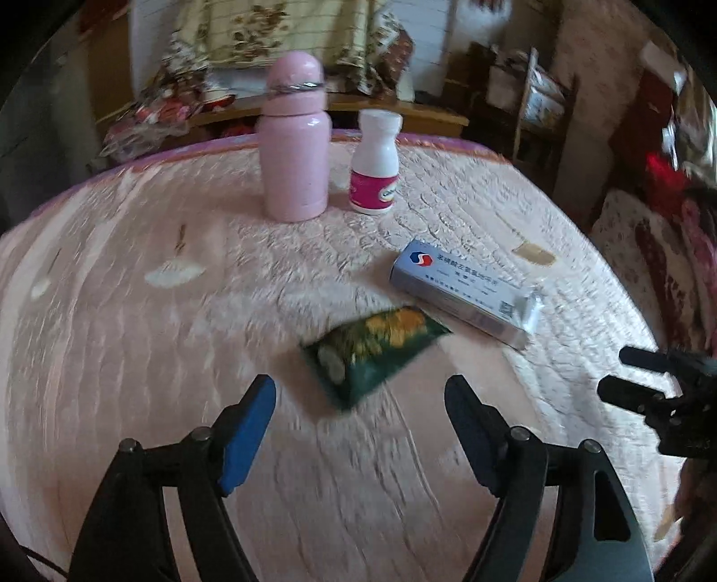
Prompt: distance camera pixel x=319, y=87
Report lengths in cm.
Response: Depth: 17.9cm.

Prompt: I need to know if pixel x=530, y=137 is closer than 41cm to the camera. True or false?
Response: False.

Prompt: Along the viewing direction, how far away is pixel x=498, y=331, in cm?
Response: About 18.9cm from the camera.

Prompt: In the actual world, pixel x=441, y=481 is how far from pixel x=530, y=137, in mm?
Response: It comes to 1537mm.

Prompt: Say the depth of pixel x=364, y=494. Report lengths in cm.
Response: Close to 12.5cm.

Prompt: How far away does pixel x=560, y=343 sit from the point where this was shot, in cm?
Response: I'd say 19.9cm.

